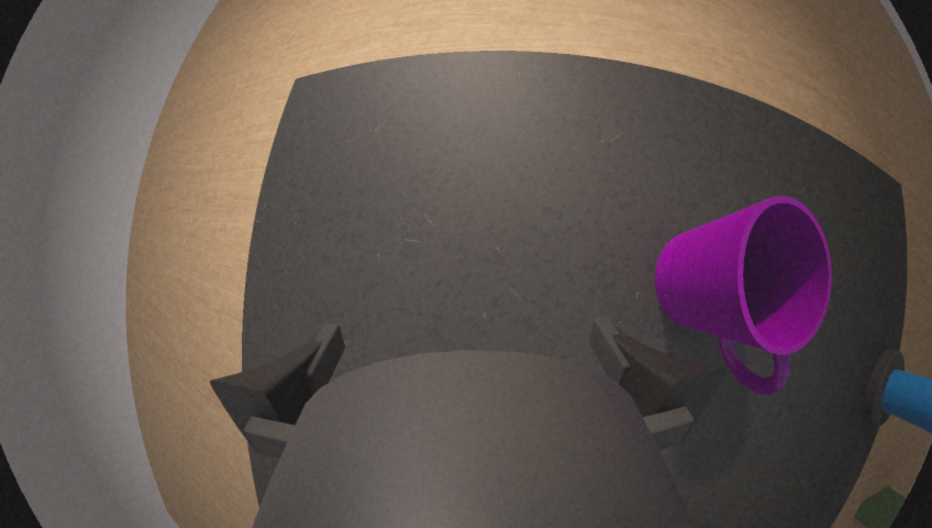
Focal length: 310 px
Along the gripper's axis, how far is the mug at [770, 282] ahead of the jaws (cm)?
Roughly 1.1 centimeters.
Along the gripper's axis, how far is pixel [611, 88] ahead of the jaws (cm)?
Roughly 14.4 centimeters.
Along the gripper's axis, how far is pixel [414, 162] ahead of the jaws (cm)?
Roughly 15.5 centimeters.
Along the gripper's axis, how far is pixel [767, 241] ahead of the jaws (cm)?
Roughly 1.8 centimeters.
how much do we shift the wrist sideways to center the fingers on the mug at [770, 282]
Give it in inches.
Right: 7.1 inches.
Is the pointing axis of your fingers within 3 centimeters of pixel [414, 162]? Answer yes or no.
No.
